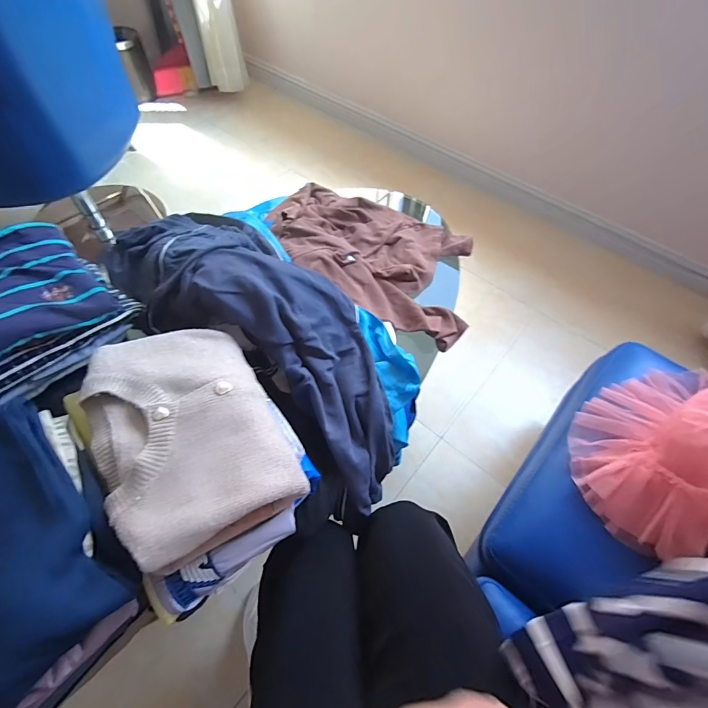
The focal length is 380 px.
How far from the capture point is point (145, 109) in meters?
1.93

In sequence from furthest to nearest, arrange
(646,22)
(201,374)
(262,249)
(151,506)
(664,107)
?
1. (664,107)
2. (646,22)
3. (262,249)
4. (201,374)
5. (151,506)

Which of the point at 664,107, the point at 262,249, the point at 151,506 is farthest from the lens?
the point at 664,107

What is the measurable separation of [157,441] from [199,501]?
0.08 meters

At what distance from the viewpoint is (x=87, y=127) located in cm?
105.4

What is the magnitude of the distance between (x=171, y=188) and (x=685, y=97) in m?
1.95

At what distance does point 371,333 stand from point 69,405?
433 millimetres

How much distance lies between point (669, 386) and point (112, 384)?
0.84 m

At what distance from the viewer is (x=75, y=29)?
955 mm

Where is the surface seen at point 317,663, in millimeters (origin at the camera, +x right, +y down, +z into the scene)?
(-43, 366, 455)

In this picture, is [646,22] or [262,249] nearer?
[262,249]

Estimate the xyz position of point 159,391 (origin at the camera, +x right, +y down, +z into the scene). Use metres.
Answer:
(-0.229, 0.044, 0.452)

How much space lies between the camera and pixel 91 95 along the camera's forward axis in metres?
1.05

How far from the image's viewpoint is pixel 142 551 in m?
0.34

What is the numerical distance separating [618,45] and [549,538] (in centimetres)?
171.6

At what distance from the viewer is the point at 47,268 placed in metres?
0.51

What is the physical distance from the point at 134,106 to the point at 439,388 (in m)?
1.32

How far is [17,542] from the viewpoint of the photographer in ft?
1.12

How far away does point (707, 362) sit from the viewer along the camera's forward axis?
116.9 cm

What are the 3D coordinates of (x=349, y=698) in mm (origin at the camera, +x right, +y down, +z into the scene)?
(-5, 383, 428)

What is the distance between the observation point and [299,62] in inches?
81.52

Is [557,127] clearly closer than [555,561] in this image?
No

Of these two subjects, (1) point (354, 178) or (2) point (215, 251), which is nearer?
(2) point (215, 251)
